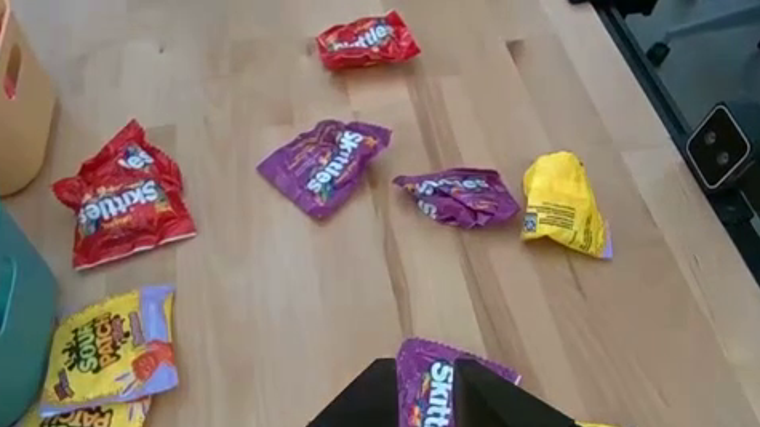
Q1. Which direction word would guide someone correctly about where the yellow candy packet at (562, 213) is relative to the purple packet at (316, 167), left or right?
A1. right

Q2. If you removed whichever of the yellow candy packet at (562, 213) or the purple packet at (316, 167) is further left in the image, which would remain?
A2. the yellow candy packet

